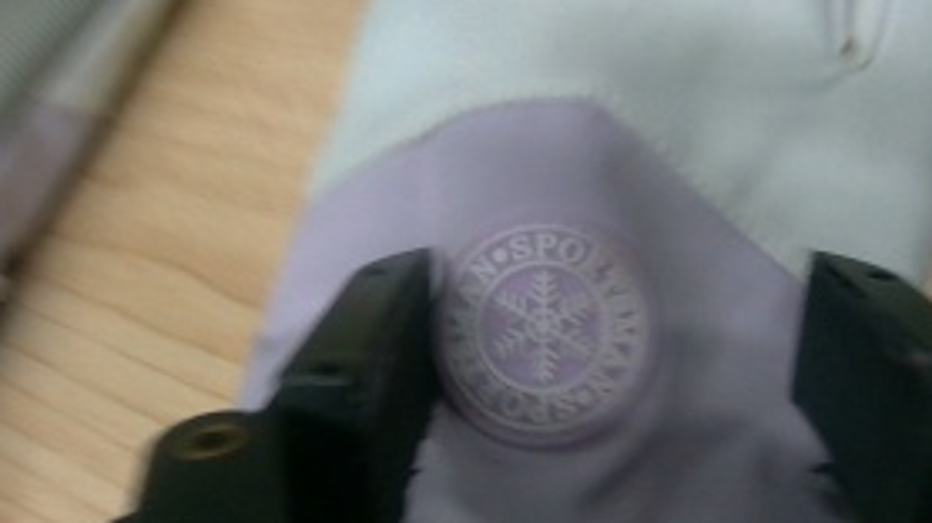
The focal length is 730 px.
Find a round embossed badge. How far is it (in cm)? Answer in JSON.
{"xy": [544, 316], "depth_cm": 9.5}
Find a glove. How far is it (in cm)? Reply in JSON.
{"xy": [658, 98], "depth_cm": 10.4}
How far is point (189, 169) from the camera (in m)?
0.166
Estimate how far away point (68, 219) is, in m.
0.168
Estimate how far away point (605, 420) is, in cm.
9.4
